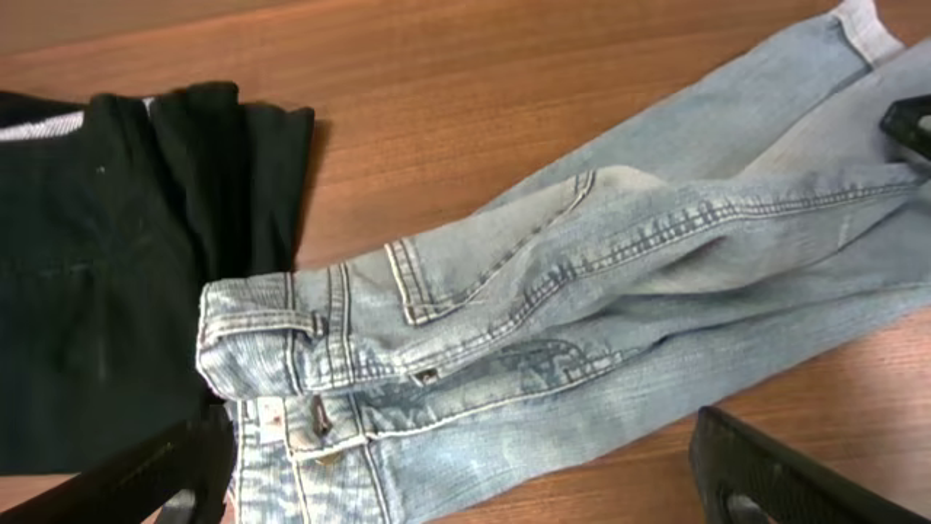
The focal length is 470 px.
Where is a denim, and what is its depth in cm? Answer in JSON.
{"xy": [706, 249], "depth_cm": 23.9}
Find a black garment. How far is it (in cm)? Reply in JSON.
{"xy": [150, 201], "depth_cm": 28.8}
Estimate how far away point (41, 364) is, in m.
0.275
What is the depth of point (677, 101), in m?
0.319
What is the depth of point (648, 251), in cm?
22.5
